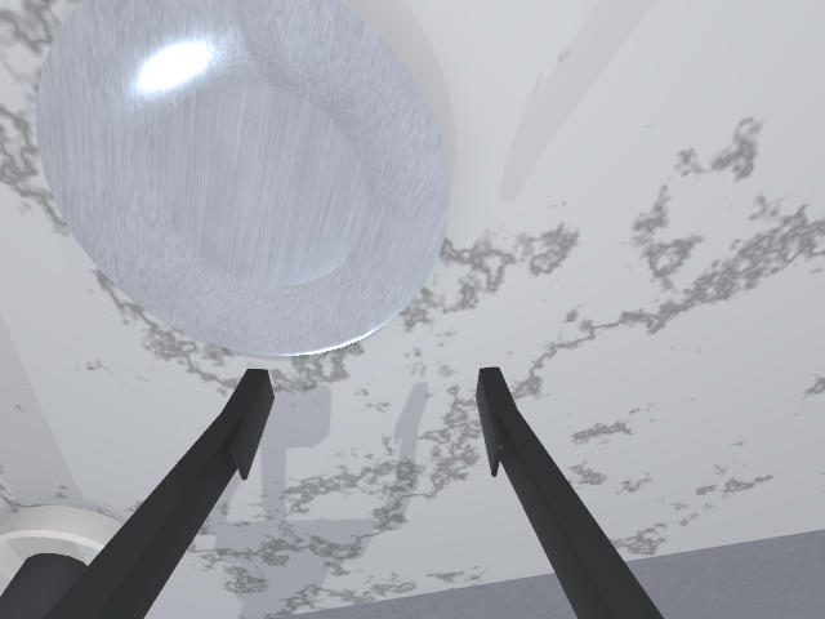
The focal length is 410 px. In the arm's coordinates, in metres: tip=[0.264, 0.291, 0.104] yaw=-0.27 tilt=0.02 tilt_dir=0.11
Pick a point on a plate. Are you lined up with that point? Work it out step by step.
Plate: at (245, 167)
Spot straight below the gripper: (378, 311)
Error right in the image ~ -0.051 m
Error up in the image ~ 0.064 m
Image right, in the arm's axes = (cos(yaw), sin(yaw)) = (cos(-0.27), sin(-0.27)) = (0.964, -0.267)
Image up, in the arm's axes = (-sin(yaw), cos(yaw)) = (0.267, 0.964)
Move = error right * image right + error up * image up = -0.051 * (0.964, -0.267) + 0.064 * (0.267, 0.964) = (-0.032, 0.075) m
Goal = tip + move = (0.264, 0.291) + (-0.032, 0.075) = (0.232, 0.366) m
Distance to move = sqrt((-0.032)**2 + 0.075**2) = 0.082 m
Lined up (within 0.02 m)? 0.082 >= 0.02, so no
